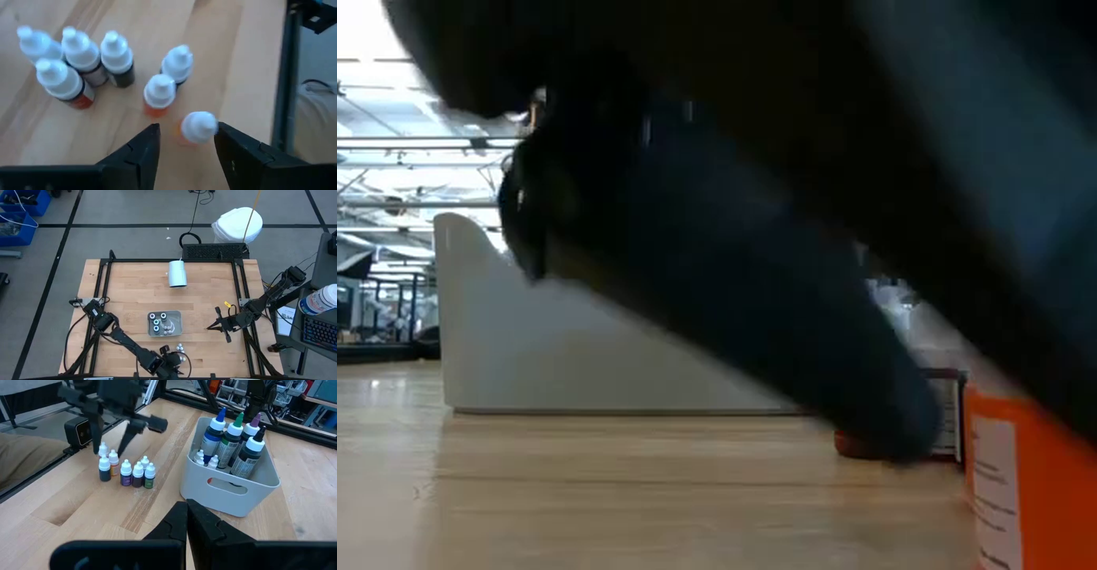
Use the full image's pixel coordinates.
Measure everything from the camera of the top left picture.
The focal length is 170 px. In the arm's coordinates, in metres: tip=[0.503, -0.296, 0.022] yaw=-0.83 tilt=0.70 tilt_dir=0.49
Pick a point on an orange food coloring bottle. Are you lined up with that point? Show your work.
Orange food coloring bottle: pixel (197, 128)
Going straight down, the gripper lands at: (185, 126)
Error right in the image ≈ 0.002 m
Error up in the image ≈ -0.003 m
Image right, in the arm's axes = (cos(yaw), sin(yaw)) = (cos(-0.83), sin(-0.83)) = (0.675, -0.738)
Image up, in the arm's axes = (-sin(yaw), cos(yaw)) = (0.738, 0.675)
Move = error right × image right + error up × image up = 0.002 × (0.675, -0.738) + (-0.003) × (0.738, 0.675) = (-0.001, -0.004) m
Target = tip + move = (0.503, -0.296) + (-0.001, -0.004) = (0.502, -0.300) m
Length of the move = √((-0.001)² + (-0.004)²) = 0.004 m
Lined up (within 0.02 m)? 0.004 < 0.02, so yes
